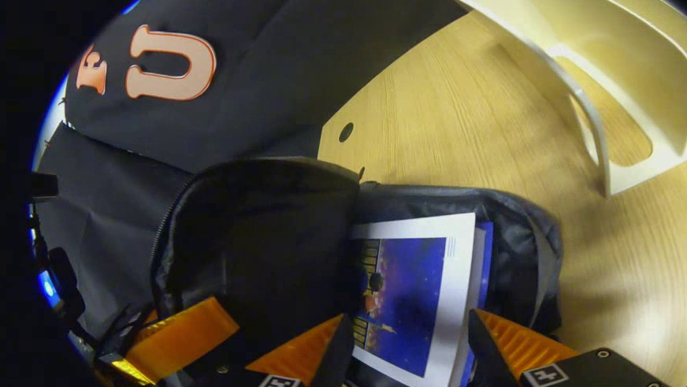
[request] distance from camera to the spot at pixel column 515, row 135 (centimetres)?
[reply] 22.2
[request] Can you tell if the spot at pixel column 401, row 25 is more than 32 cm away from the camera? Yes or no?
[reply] yes
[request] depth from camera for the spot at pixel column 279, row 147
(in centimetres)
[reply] 84.0
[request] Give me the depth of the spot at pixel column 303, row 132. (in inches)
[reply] 30.4
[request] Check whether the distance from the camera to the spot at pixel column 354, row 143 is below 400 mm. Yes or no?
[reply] no
